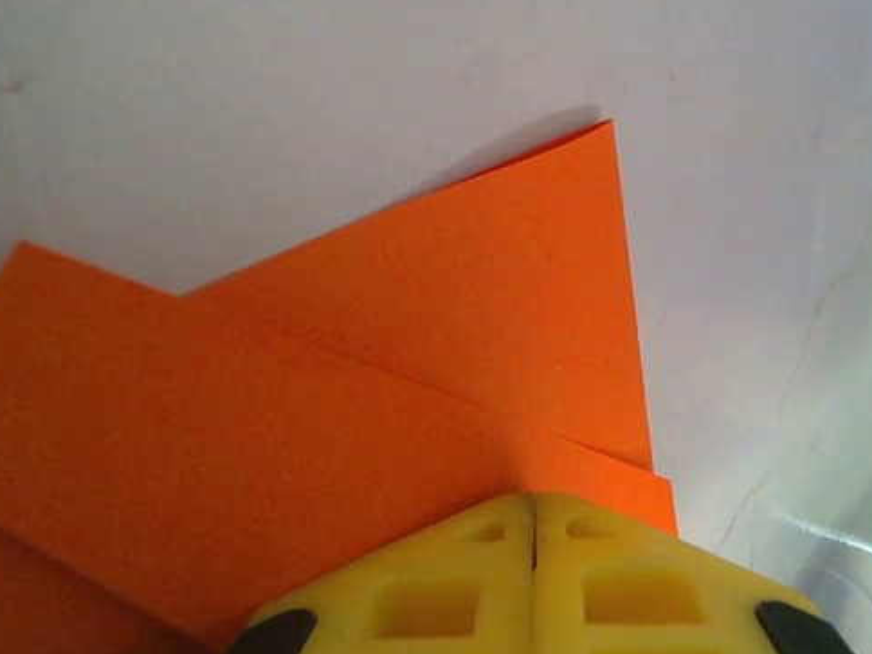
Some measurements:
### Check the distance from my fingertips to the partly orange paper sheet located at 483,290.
around 3.4 cm

